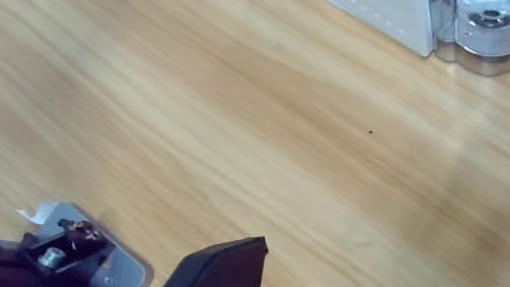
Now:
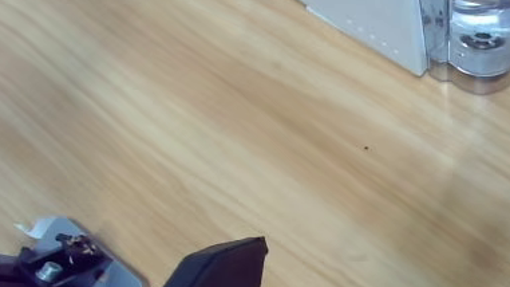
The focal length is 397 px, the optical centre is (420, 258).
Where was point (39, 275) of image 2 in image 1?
[42, 261]
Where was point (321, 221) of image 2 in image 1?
[325, 207]
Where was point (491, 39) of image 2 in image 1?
[500, 17]
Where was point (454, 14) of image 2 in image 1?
out of view
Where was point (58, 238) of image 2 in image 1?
[60, 223]
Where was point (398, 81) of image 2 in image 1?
[403, 62]
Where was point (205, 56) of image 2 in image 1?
[206, 38]
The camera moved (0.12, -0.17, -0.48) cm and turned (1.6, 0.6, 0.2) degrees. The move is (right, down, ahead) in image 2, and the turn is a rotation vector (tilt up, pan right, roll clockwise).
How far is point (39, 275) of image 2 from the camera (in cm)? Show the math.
Same point in image 1: (42, 261)
Lens distortion: too large to triangulate
Depth ≈ 29.4 cm
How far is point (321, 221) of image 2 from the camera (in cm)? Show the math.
Same point in image 1: (325, 207)
Lens distortion: small
With the camera's turn undone = (325, 207) rotated by (-1.6, -0.6, -0.2) degrees = (321, 218)
Disparity in y = 218 − 221 = -3 px, too small to triangulate
Depth ≈ 32.4 cm
